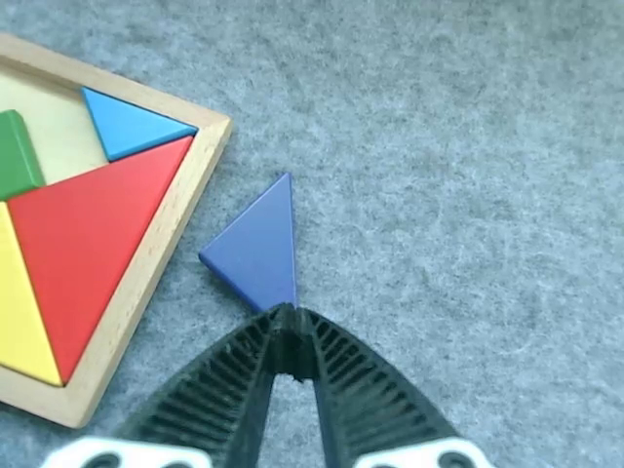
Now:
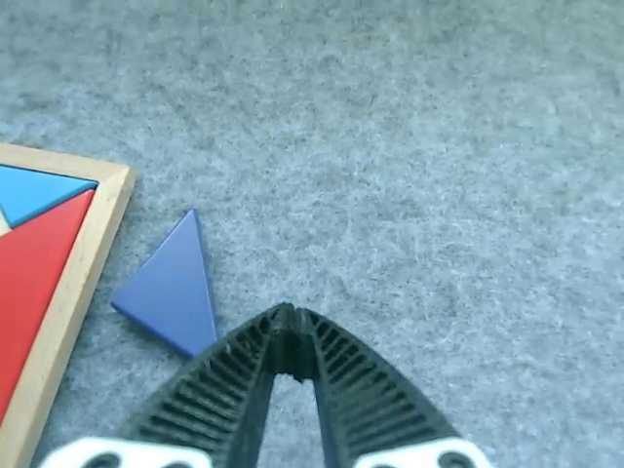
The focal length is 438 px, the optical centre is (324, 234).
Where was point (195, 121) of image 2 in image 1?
[298, 82]
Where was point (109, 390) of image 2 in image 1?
[183, 338]
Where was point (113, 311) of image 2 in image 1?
[196, 261]
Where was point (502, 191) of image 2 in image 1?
[600, 209]
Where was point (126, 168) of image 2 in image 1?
[227, 119]
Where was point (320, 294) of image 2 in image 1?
[400, 282]
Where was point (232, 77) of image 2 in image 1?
[340, 42]
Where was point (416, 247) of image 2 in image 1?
[506, 251]
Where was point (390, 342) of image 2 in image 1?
[464, 342]
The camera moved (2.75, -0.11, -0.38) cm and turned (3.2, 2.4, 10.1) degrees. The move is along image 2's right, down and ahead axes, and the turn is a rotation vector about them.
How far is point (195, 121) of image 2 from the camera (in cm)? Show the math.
Same point in image 1: (298, 82)
Lens distortion: small
With the camera's turn undone = (298, 82) rotated by (-3.2, -2.4, -10.1) degrees = (256, 117)
Parallax in x = 256 - 195 = 61 px
Pixels from centre = 256 - 324 = -68 px
Depth = (focal length * move right - pixels from centre * move ahead) / parallax = (438 * 2.75 - (-68) * (-0.38)) / 61 = (1204.5 - 25.84) / 61 = 1178.66 / 61 = 19.3 cm
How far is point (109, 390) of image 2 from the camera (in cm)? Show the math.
Same point in image 1: (183, 338)
Lens distortion: small
With the camera's turn undone = (183, 338) rotated by (-3.2, -2.4, -10.1) degrees = (183, 391)
Parallax in x = 183 - 109 = 74 px
Pixels from centre = 183 - 324 = -141 px
Depth = (focal length * move right - pixels from centre * move ahead) / parallax = (438 * 2.75 - (-141) * (-0.38)) / 74 = (1204.5 - 53.58) / 74 = 1150.92 / 74 = 15.6 cm
